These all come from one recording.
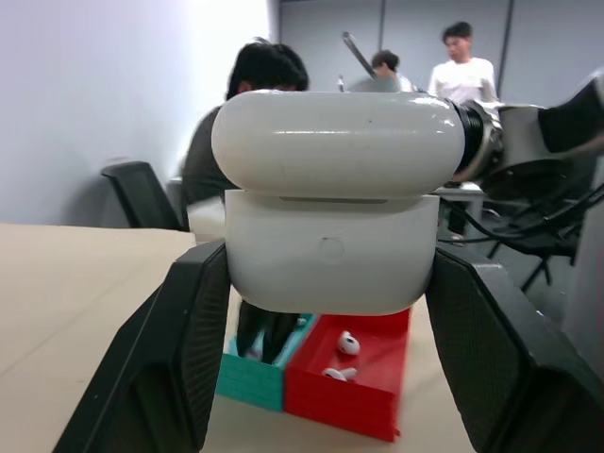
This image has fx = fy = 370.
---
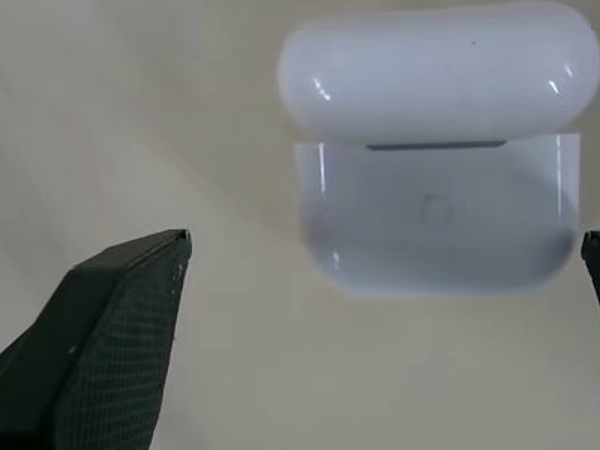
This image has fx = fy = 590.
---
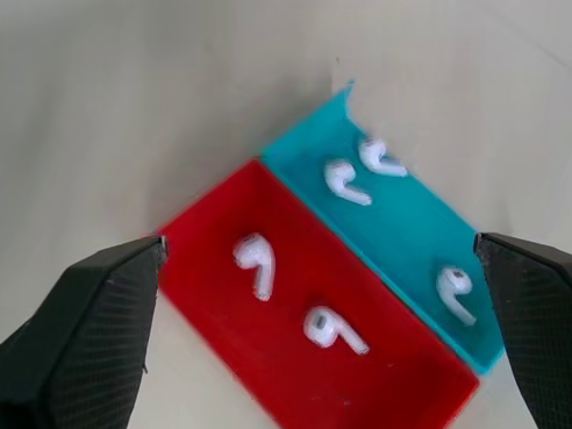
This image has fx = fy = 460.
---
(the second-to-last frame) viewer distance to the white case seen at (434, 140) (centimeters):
8.7
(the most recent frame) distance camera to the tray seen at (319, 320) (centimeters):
21.6
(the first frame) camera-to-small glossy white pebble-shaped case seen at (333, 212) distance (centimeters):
8.6
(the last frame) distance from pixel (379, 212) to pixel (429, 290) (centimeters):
4.9
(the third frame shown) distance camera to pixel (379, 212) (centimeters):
24.7
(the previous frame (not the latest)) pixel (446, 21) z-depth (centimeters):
7.9
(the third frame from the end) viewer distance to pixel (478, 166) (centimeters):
31.8
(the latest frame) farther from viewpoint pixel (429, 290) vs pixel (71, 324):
pixel (429, 290)
